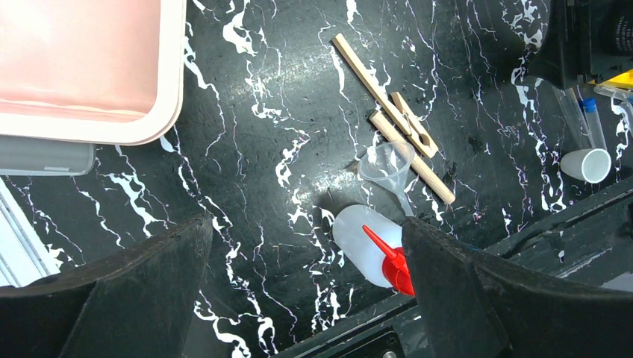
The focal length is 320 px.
> Find the distance between the spot at (108,57) and the camera. Give it in centimetres. Reply in plain English.
Close to 30.1 cm.
> I'd like the distance from the camera to the spot at (383,61). Give it in centimetres. Reply in plain English.
Approximately 36.5 cm.
> Which one is closer up, the spot at (273,123) or the spot at (631,151)? Reply in plain English.
the spot at (273,123)
> camera to the spot at (292,230) distance pls
Give it in centimetres. Reply in plain English.
37.4 cm, roughly.
> What depth does the camera see the spot at (533,199) at, in centimetres? Reply in plain English.
Somewhere near 44.4 cm.
> Could you estimate how far the spot at (471,218) is from the camera, in centimetres? Reply in plain English.
Estimated at 42.6 cm.
> Could you tell me how far apart the spot at (292,230) and the spot at (471,218) really are, in centimetres? Reply in plain English.
Roughly 24.0 cm in a straight line.
